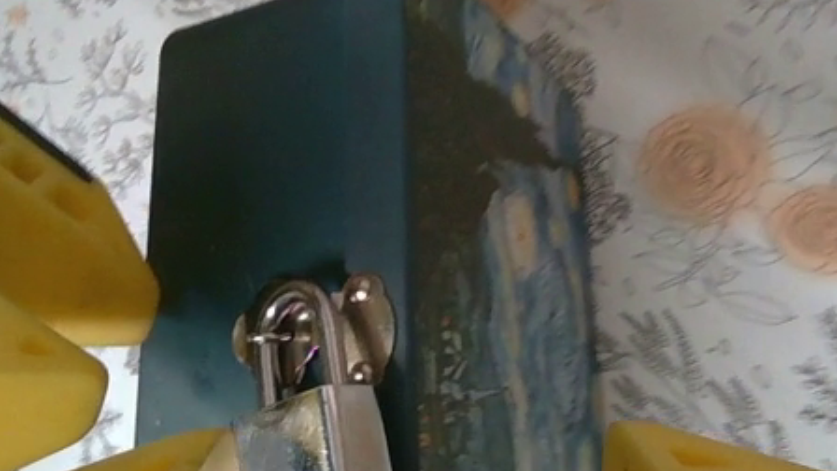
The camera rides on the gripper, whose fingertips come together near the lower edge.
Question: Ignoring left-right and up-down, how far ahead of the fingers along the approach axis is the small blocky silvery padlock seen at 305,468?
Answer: That'd be 2.3cm.

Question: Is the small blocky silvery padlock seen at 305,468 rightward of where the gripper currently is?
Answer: no

